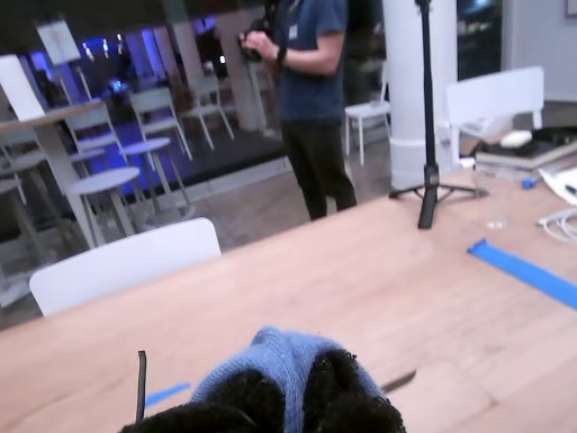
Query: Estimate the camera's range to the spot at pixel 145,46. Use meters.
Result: 3.10 meters
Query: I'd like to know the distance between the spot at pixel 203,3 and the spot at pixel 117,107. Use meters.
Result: 1.11 meters
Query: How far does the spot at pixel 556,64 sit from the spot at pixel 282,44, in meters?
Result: 3.14 meters
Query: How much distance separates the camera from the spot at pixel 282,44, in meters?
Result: 1.65 meters
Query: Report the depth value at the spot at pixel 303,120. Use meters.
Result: 1.71 meters
